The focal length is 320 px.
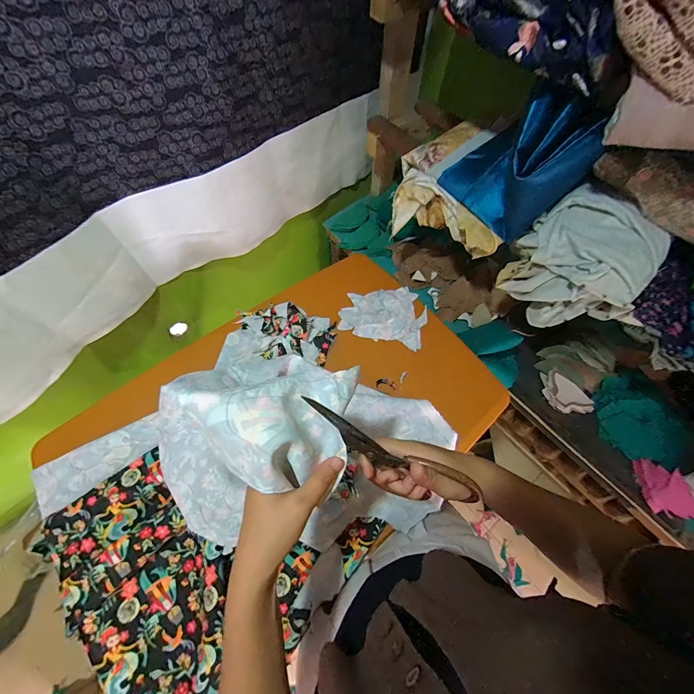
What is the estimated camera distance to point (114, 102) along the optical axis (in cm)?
49.1

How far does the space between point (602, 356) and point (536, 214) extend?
370 millimetres

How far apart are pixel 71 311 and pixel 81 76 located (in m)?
0.417

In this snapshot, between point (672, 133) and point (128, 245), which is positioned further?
point (128, 245)

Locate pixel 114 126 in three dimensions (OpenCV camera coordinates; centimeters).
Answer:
(-37.1, -35.1, 51.3)

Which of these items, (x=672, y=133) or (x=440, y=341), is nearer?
(x=672, y=133)

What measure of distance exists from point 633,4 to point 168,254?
2.685 feet

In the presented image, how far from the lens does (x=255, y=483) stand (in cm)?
26.1

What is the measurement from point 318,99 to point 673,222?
0.686 m

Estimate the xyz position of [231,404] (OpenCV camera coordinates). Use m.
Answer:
(-0.094, 0.047, 0.262)

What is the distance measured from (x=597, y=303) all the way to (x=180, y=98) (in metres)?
0.755

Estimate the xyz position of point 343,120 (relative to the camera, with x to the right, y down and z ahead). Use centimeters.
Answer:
(-0.8, -55.9, 79.5)

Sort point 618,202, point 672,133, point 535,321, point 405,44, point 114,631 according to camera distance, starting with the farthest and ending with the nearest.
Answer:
point 405,44
point 535,321
point 618,202
point 114,631
point 672,133

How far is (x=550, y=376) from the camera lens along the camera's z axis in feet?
2.303

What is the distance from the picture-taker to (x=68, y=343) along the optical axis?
2.239 feet

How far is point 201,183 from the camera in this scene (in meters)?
0.651

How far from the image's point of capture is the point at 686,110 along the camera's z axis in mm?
339

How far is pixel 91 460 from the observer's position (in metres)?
0.522

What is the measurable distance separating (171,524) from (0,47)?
647 mm

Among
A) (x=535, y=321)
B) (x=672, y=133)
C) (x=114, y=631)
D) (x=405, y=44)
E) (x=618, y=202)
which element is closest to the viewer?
(x=672, y=133)

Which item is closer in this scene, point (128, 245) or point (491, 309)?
point (128, 245)

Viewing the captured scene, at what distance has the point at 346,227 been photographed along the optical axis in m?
0.918

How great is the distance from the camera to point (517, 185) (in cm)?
49.7
